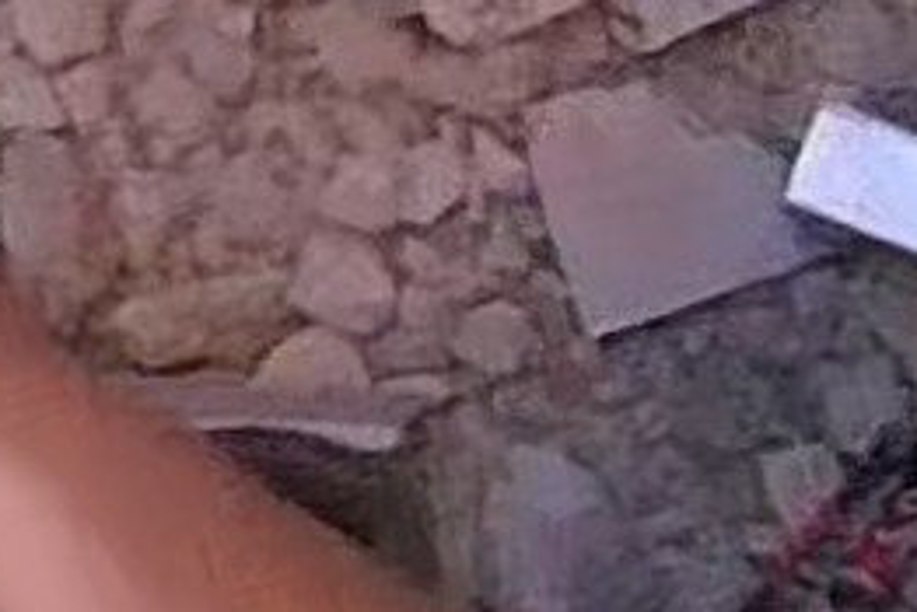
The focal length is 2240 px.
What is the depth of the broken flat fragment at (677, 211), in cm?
74.5
